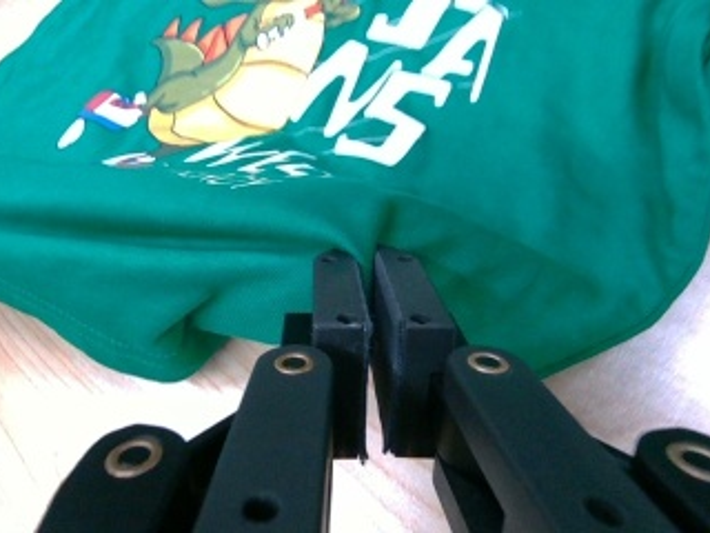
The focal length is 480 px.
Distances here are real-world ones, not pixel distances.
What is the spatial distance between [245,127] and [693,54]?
6.10 inches

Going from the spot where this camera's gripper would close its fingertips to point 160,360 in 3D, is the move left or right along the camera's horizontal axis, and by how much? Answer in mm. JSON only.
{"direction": "left", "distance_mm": 65}

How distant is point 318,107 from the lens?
19.6cm

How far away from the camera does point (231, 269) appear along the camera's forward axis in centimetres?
14.0

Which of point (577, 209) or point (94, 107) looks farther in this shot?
point (94, 107)

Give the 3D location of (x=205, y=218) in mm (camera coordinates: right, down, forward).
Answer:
(-46, -15, 143)

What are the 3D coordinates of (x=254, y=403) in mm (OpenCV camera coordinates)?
(-13, 18, 62)

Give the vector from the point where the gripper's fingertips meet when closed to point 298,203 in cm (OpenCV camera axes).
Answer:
(-1.6, -2.7, 2.8)

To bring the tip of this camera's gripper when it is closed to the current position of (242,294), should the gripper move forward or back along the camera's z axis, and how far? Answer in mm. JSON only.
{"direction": "forward", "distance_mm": 31}

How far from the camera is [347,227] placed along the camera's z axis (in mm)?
132

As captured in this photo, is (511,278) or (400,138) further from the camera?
(400,138)

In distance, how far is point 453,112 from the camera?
0.580 feet

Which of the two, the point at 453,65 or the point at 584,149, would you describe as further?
the point at 453,65

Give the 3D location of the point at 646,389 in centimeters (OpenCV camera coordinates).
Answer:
(7.4, 3.1, 12.8)

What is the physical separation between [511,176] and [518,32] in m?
0.065

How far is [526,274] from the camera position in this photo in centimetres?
13.2

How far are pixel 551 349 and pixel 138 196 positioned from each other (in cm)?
13.0

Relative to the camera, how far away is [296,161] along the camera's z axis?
182 millimetres

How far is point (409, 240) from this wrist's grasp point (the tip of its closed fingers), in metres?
0.033

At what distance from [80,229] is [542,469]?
15.6 centimetres

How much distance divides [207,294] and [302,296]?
3.2cm

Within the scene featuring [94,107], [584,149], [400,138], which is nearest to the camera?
[584,149]

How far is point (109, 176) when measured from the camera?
16.3cm

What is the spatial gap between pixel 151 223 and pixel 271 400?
106mm

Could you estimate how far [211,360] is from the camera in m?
0.162

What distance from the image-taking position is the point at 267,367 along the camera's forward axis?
0.230ft

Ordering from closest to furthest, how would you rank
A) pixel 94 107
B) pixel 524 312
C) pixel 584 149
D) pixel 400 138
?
pixel 524 312
pixel 584 149
pixel 400 138
pixel 94 107
